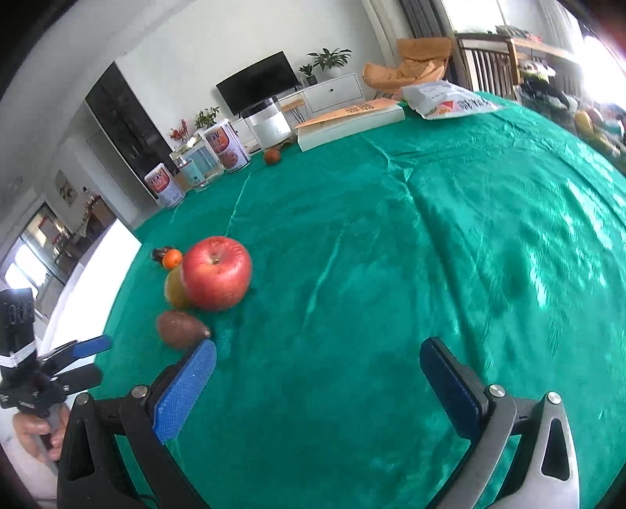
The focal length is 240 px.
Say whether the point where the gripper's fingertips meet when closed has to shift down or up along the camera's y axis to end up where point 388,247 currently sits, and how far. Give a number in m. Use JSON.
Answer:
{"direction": "up", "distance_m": 0.055}

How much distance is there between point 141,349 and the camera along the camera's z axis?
24.2cm

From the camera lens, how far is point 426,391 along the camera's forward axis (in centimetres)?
11.7

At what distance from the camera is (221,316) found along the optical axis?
0.221 meters

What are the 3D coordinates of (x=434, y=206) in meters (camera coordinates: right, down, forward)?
(0.110, -0.059, 0.202)

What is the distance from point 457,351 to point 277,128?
485mm

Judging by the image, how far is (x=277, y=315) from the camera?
0.196m

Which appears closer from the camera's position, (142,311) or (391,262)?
(391,262)

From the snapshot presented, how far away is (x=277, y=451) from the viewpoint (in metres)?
0.123

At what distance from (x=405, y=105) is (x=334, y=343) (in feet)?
1.550

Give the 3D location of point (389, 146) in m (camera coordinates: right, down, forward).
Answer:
(0.106, -0.180, 0.309)

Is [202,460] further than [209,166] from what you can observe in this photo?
No

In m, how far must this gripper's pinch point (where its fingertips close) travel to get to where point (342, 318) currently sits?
0.045

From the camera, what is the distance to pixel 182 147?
450 millimetres

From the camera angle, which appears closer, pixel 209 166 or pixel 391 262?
pixel 391 262

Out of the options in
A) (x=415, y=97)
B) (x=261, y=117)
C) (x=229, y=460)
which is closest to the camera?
(x=229, y=460)

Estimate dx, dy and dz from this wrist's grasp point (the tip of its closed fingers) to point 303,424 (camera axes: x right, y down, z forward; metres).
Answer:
(-0.010, 0.062, 0.002)

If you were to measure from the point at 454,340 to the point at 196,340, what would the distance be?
19.7cm

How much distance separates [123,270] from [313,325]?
1.714 feet

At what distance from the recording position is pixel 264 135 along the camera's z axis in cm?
43.5

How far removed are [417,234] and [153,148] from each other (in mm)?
3545

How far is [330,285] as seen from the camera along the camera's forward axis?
0.640ft

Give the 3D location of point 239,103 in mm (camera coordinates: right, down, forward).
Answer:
(-909, -1938, 2234)

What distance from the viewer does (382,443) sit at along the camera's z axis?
0.107 m

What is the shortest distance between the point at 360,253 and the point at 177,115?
330.9cm

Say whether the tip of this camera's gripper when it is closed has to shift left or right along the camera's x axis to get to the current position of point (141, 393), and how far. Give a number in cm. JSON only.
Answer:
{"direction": "left", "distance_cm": 6.3}

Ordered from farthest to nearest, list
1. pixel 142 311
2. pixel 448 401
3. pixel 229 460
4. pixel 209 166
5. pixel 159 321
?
pixel 209 166, pixel 142 311, pixel 159 321, pixel 229 460, pixel 448 401
